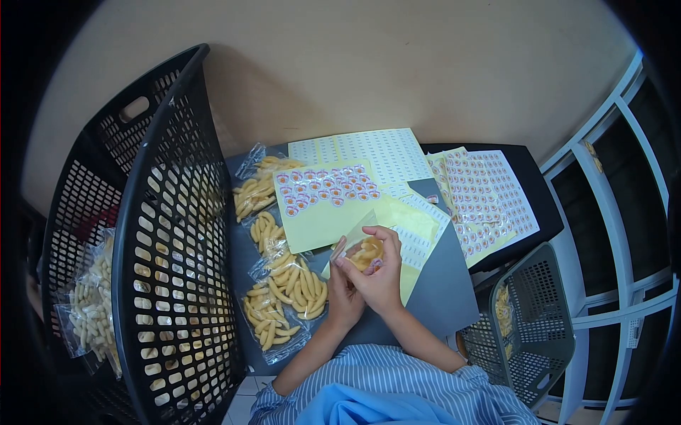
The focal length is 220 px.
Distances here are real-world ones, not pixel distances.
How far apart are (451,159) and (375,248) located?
434 mm

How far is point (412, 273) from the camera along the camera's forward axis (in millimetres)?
400

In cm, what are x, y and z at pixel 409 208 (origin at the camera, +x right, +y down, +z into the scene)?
(12.0, -3.3, 45.0)

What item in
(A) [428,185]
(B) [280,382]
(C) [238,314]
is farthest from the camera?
(A) [428,185]

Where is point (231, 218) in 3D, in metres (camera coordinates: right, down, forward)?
(-0.253, -0.010, 0.409)

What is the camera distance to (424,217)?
44.1cm

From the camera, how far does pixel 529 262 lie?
27.74 inches

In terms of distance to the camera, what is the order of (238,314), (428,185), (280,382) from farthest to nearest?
(428,185)
(238,314)
(280,382)

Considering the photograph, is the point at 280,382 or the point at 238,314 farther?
the point at 238,314

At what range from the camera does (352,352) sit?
31.1 cm

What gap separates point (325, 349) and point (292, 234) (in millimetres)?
204

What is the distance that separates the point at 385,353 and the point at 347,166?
0.370 meters

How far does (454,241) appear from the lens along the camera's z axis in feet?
1.398

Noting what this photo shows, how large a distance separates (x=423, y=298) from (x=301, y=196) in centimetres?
30.6

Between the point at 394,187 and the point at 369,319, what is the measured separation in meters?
0.276

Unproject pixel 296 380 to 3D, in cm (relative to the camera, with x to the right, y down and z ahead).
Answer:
(-8.8, 24.8, 27.1)

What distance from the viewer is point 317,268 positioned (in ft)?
1.230

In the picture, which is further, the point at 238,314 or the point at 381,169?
the point at 381,169

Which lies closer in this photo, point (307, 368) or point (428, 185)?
point (307, 368)

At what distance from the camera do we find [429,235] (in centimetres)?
42.5

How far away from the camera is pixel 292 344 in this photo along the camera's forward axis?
33.4cm

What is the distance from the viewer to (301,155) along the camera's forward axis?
48.4 cm

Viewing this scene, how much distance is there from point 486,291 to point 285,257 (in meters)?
0.640
